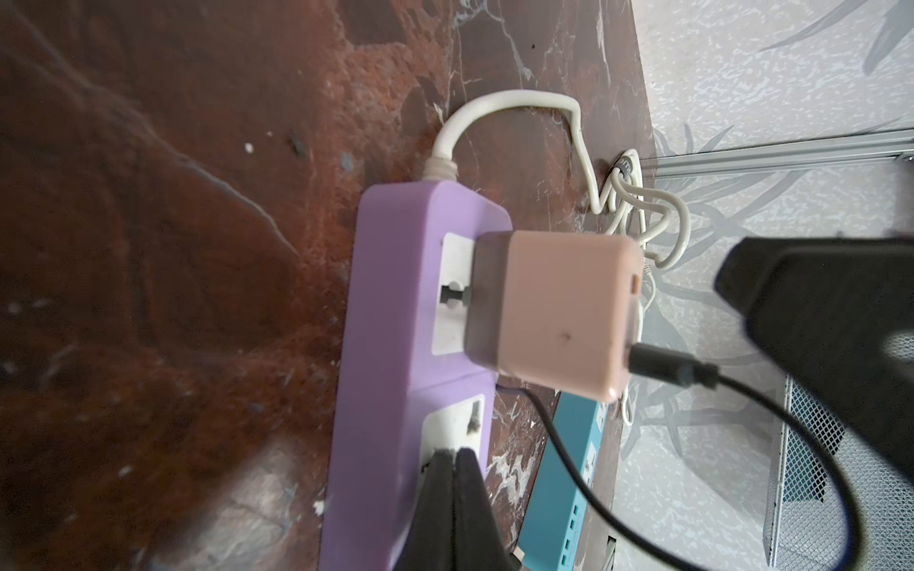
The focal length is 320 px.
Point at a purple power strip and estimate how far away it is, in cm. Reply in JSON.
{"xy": [398, 383], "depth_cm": 8.7}
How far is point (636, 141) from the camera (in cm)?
44.5
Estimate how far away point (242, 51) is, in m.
0.075
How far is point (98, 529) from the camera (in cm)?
6.3
